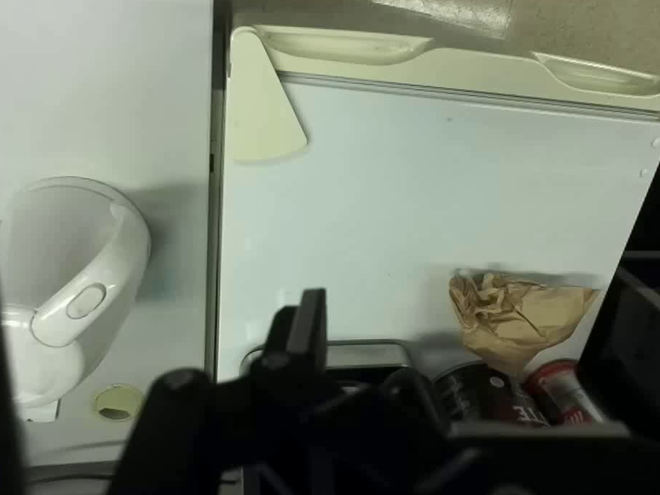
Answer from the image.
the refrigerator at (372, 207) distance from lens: 21in
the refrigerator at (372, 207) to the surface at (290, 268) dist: 4in
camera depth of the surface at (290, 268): 22in
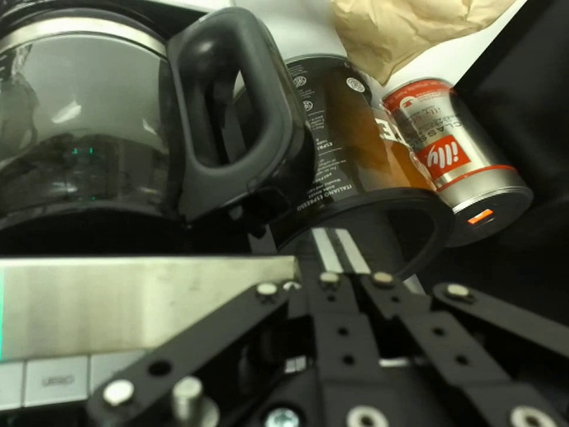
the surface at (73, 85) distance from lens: 8in
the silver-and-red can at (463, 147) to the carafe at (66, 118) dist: 12in
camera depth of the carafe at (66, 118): 8in
